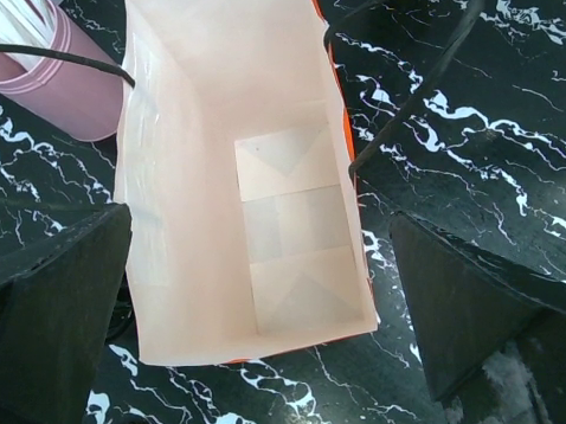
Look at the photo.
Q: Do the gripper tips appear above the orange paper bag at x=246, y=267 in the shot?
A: yes
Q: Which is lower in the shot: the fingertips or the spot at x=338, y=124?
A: the fingertips
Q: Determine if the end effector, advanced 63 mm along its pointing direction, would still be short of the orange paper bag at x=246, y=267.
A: yes
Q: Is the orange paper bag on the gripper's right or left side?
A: left
